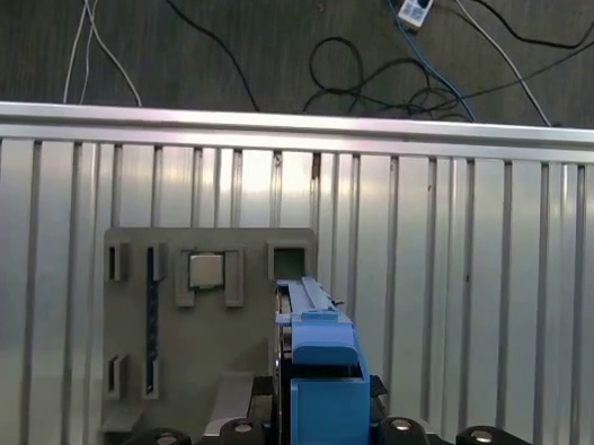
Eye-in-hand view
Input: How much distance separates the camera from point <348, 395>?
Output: 120 mm
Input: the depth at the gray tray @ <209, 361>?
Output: 433 mm
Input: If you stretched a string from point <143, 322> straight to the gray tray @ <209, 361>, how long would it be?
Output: 74 mm
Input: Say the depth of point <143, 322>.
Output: 429 mm
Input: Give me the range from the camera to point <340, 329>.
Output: 131 mm
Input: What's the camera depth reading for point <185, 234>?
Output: 434 mm
